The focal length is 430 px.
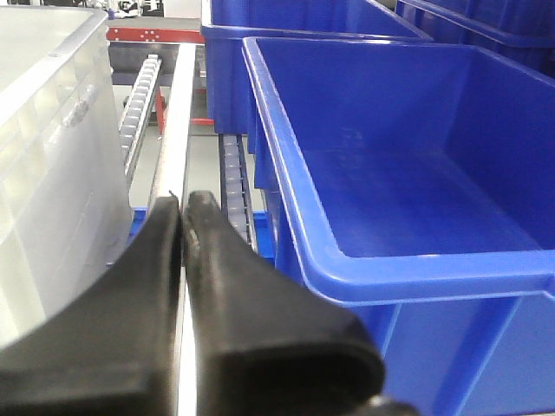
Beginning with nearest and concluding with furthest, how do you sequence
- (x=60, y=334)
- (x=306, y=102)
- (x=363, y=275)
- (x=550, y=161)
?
1. (x=60, y=334)
2. (x=363, y=275)
3. (x=550, y=161)
4. (x=306, y=102)

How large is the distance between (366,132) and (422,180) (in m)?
0.114

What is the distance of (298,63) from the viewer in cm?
59.2

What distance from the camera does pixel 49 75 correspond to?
241 millimetres

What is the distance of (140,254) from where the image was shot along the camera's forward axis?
3.53 inches

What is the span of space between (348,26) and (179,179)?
682 mm

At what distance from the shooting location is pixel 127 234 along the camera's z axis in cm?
53.0

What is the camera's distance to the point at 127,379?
4.8 centimetres

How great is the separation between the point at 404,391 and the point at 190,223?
223 mm

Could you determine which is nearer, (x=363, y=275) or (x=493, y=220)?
(x=363, y=275)

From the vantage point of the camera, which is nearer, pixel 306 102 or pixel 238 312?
pixel 238 312

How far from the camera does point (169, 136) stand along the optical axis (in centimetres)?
56.2

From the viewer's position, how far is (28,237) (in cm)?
22.7

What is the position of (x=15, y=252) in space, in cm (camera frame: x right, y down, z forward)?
(-13.2, 3.0, 21.9)

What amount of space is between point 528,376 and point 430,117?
45.8 centimetres

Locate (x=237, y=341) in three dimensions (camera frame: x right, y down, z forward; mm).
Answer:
(-5, 19, 54)

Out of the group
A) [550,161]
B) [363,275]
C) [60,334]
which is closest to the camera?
[60,334]

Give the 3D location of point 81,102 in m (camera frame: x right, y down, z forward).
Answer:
(-0.139, -0.065, 0.308)

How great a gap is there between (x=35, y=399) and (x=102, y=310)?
22 millimetres

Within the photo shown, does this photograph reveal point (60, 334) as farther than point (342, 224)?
No

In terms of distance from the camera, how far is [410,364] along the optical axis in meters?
0.248

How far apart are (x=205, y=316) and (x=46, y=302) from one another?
0.234 metres

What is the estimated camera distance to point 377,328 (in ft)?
0.724
